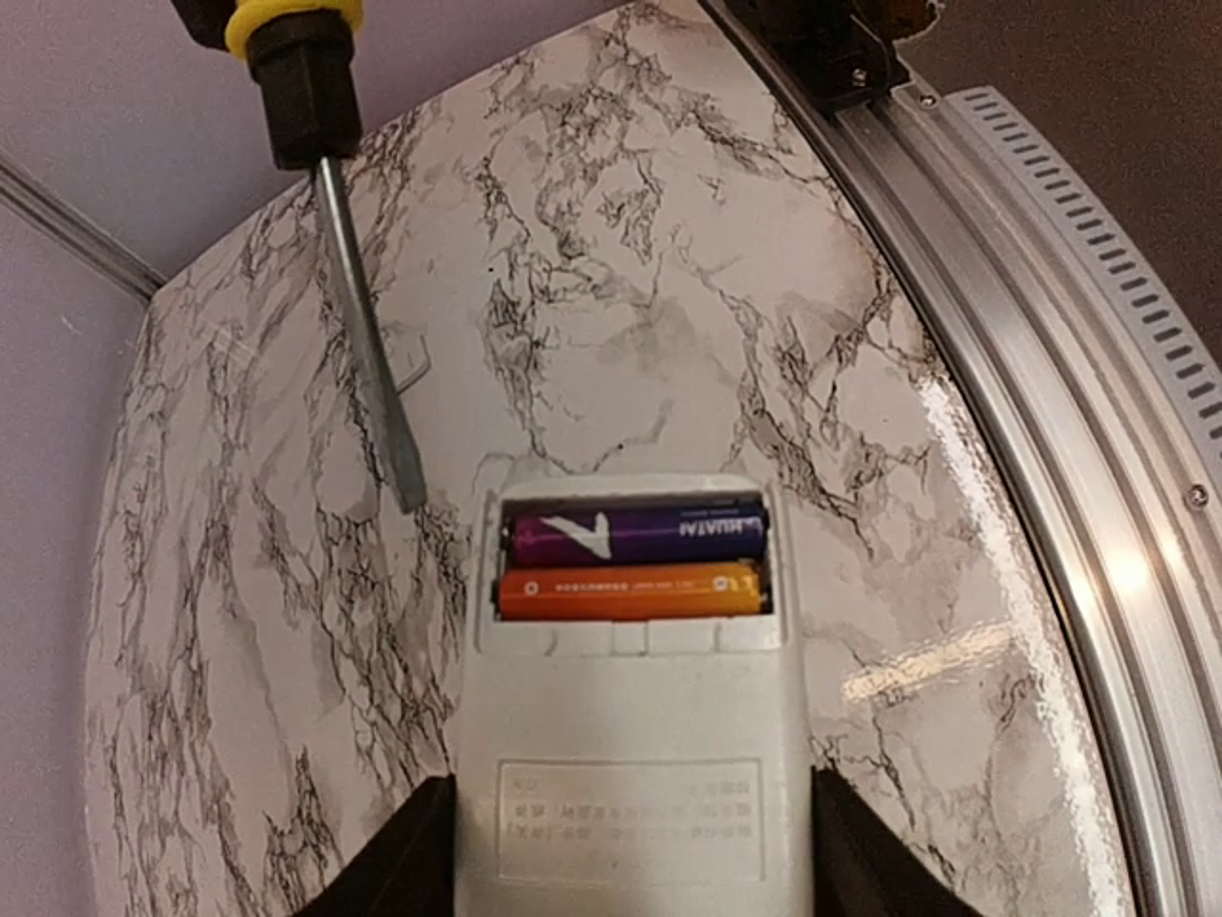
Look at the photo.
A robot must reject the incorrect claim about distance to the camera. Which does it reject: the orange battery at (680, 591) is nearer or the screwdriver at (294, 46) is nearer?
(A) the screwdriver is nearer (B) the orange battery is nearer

(B) the orange battery is nearer

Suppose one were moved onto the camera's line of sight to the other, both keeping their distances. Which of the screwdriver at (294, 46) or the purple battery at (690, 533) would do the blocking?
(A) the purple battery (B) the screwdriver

(B) the screwdriver

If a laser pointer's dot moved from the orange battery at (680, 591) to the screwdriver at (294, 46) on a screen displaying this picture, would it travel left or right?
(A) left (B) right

(A) left

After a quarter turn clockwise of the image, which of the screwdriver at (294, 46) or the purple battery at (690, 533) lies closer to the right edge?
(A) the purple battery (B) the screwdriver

(B) the screwdriver

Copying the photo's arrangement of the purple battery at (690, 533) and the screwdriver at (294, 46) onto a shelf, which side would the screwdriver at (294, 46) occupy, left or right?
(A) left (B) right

(A) left

